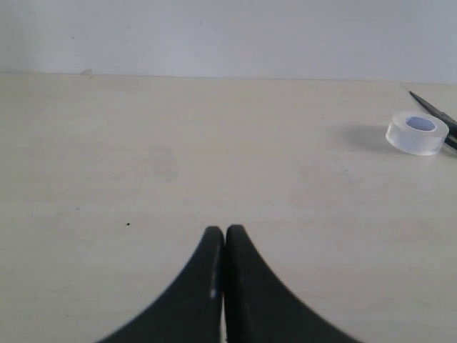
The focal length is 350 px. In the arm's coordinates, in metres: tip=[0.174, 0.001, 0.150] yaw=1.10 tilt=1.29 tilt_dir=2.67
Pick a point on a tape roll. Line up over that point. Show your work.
Tape roll: pixel (417, 131)
Spot straight below the gripper: below the image
Error right in the image: about 0.258 m
Error up in the image: about 0.321 m
Image right, in the arm's axes = (cos(yaw), sin(yaw)) = (cos(1.10), sin(1.10)) = (0.454, 0.891)
Image up, in the arm's axes = (-sin(yaw), cos(yaw)) = (-0.891, 0.454)
Move = error right * image right + error up * image up = 0.258 * (0.454, 0.891) + 0.321 * (-0.891, 0.454) = (-0.169, 0.376) m
New position = tip + move = (0.174, 0.001) + (-0.169, 0.376) = (0.005, 0.377) m
Length of the move = sqrt((-0.169)^2 + 0.376^2) = 0.412 m
Lined up to begin with (within 0.02 m)? 0.412 >= 0.02, so no
